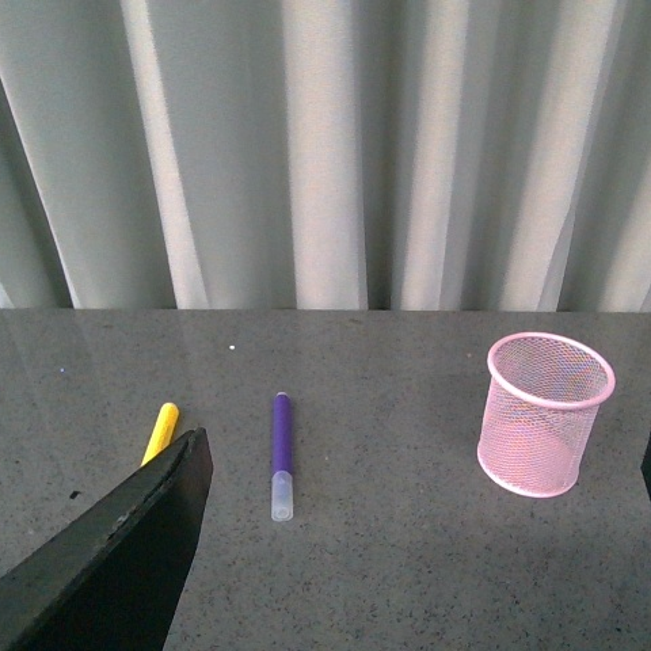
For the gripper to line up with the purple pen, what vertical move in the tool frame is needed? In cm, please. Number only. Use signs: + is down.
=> 23.1
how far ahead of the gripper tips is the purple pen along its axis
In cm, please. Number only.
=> 25.3
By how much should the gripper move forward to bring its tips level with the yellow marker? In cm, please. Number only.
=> 27.3
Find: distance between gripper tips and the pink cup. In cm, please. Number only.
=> 28.7
